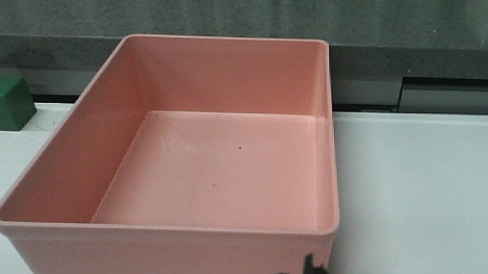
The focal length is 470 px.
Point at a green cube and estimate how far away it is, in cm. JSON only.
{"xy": [12, 108], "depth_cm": 56.6}
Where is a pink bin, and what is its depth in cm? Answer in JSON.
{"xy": [181, 187], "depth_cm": 49.8}
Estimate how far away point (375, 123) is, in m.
0.60
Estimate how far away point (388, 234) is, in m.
0.46
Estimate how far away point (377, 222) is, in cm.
46.7
